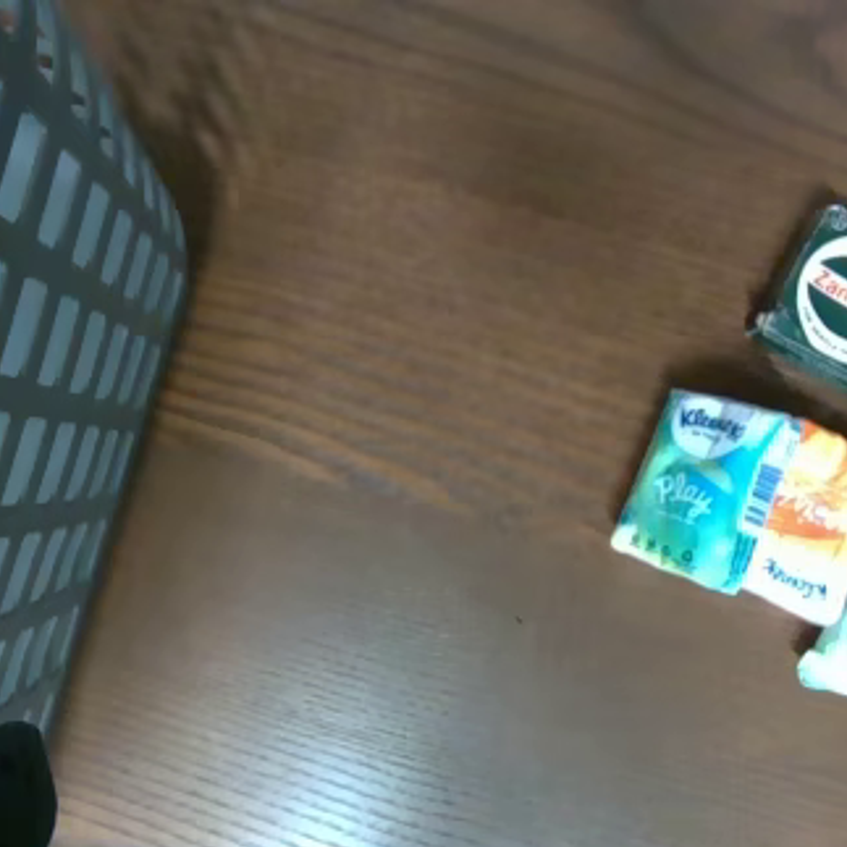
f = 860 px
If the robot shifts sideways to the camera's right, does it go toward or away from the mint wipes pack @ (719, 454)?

toward

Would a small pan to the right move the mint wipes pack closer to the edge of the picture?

no

